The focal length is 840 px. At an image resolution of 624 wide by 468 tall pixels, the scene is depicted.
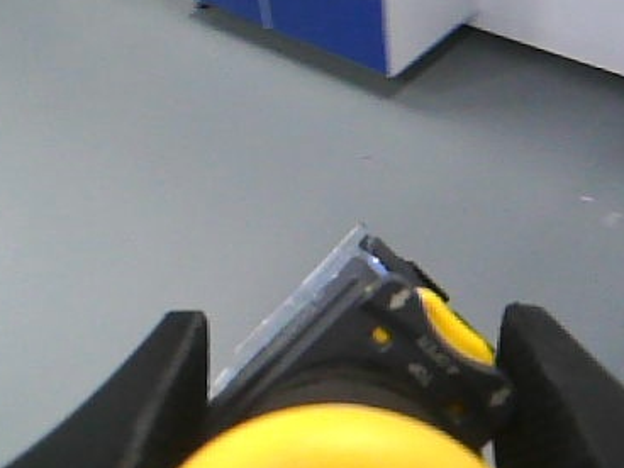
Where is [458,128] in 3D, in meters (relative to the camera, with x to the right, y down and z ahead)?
(0.312, -0.224, 1.774)

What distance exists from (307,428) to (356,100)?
1.840m

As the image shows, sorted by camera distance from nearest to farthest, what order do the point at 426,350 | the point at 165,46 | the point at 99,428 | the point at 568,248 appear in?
the point at 99,428 < the point at 426,350 < the point at 568,248 < the point at 165,46

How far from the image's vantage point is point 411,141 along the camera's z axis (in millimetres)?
1762

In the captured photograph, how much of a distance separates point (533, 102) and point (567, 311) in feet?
1.919

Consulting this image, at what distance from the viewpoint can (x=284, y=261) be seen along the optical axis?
1555mm

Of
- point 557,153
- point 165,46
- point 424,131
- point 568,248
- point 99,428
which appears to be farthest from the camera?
point 165,46

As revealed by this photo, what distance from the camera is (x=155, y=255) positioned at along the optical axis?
1612 millimetres

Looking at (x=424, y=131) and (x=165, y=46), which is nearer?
(x=424, y=131)

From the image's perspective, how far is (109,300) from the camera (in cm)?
154.3

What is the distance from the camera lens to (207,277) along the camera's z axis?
1552 millimetres

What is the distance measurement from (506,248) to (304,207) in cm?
40.0

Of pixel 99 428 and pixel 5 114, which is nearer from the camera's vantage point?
pixel 99 428

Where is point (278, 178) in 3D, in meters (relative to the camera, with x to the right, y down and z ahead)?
(-0.067, -0.112, 1.733)

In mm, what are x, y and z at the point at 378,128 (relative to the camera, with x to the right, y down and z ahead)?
(145, -228, 1812)

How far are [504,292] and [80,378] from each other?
710mm

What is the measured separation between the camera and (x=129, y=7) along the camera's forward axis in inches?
93.23

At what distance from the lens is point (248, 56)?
2097 mm

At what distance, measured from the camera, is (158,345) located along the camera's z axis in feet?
0.356

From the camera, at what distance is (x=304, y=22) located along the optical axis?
191.5cm

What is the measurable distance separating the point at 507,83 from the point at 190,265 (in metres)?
0.821

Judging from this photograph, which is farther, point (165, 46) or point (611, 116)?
point (165, 46)

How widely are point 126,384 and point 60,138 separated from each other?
1.939m
